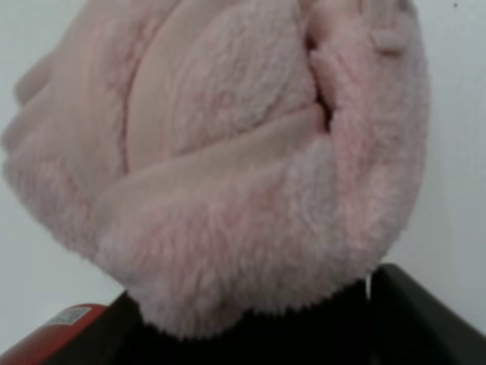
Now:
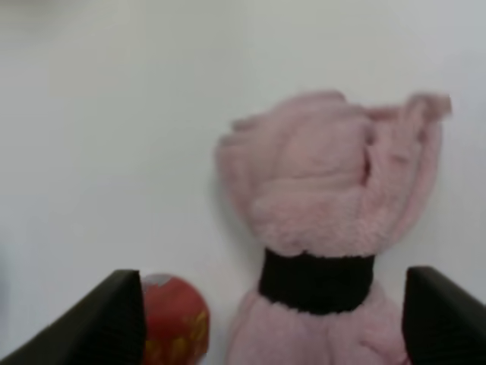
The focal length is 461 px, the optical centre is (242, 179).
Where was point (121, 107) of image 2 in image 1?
out of view
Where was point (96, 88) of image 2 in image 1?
out of view
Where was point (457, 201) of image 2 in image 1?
[430, 143]
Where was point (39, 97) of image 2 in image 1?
out of view
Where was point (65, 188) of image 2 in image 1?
out of view
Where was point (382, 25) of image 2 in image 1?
out of view
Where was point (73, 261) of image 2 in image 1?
out of view
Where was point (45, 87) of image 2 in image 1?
out of view
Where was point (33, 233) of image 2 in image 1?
out of view
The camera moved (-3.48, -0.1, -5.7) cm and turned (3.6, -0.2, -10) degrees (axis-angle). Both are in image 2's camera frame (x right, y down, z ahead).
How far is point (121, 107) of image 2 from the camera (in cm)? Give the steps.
In image 1: out of view, so can't triangulate
Depth ≈ 26.6 cm
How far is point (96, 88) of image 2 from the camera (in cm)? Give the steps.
In image 1: out of view, so can't triangulate
Depth ≈ 26.9 cm
